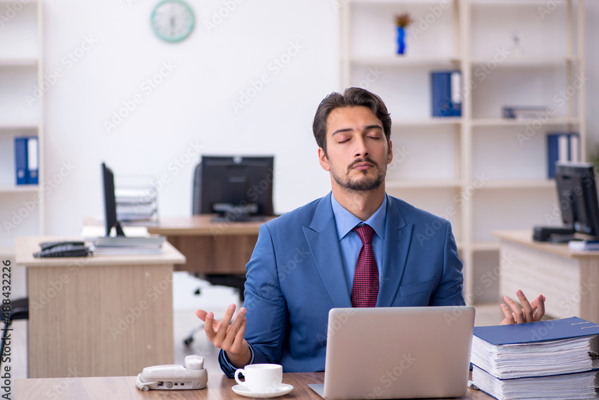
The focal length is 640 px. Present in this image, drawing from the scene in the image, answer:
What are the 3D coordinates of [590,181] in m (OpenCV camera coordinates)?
(1.54, -0.10, 3.39)

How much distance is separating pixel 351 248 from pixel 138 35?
3.99m

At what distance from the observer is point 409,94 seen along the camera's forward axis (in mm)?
5396

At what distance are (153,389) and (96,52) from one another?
13.9 feet

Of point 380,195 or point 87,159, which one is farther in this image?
point 87,159

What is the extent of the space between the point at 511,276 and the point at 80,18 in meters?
3.72

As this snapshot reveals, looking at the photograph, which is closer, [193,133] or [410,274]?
[410,274]

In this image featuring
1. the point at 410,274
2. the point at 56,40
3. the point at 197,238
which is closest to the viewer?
the point at 410,274

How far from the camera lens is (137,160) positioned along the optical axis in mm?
5169

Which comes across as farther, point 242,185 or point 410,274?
point 242,185

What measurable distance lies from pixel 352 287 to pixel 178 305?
152 inches

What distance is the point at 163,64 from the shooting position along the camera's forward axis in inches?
204

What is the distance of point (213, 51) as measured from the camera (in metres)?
5.23

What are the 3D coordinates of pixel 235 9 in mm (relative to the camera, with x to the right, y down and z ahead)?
(-515, -1542, 5222)

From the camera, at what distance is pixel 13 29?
16.3 ft

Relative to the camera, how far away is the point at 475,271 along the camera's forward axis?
554 centimetres

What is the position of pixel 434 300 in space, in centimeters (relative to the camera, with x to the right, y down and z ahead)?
(35, 26, 169)

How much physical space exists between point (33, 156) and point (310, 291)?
379cm

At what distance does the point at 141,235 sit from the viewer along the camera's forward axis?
11.1 ft

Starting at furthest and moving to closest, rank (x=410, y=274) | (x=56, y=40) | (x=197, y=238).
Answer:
(x=56, y=40) > (x=197, y=238) > (x=410, y=274)

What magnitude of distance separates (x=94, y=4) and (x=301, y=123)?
1.87m

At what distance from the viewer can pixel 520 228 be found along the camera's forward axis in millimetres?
5566

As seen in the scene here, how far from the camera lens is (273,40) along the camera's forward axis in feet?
17.3
